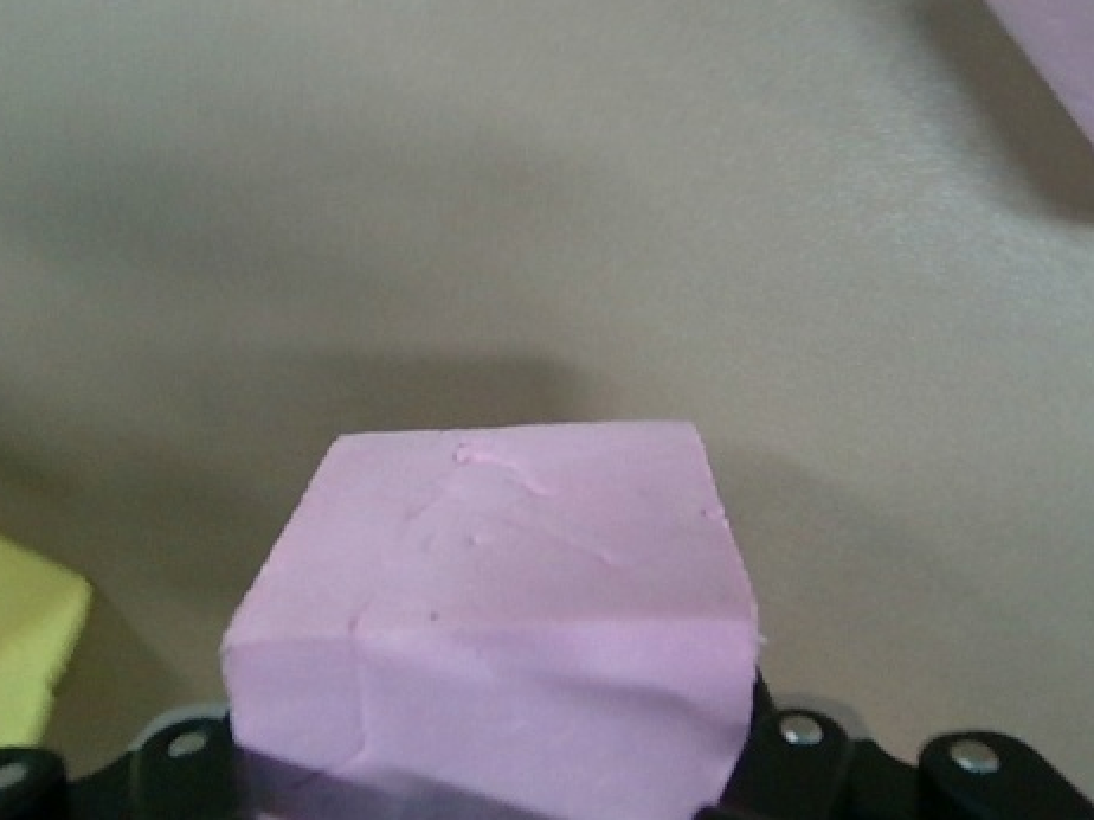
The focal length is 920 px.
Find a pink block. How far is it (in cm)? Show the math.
Position in the image: (491, 648)
Edge pixels: (223, 652), (756, 640)
Size in the image = √((756 - 223)² + (652 - 640)²) = 533 px
Real size ≈ 6.3 cm
Depth = focal length · real size / size in the image = 920 · 6.3 / 533 = 10.9 cm
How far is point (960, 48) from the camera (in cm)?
18.9
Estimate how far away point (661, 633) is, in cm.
10.9
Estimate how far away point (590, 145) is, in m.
0.200
